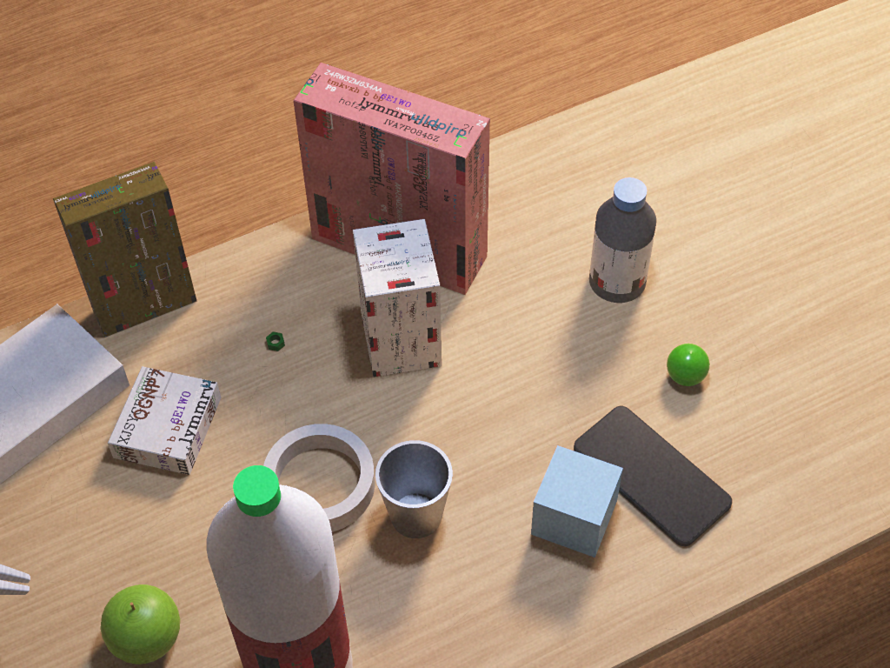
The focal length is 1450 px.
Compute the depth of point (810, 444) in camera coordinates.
Approximately 1.32 metres

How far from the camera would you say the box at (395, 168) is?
Approximately 1.32 metres

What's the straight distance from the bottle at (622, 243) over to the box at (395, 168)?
Approximately 0.22 metres

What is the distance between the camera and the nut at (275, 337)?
Approximately 1.39 metres

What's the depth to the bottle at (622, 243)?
Approximately 1.34 metres

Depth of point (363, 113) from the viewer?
Approximately 1.29 metres

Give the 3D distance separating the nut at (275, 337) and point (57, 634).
Approximately 0.34 metres

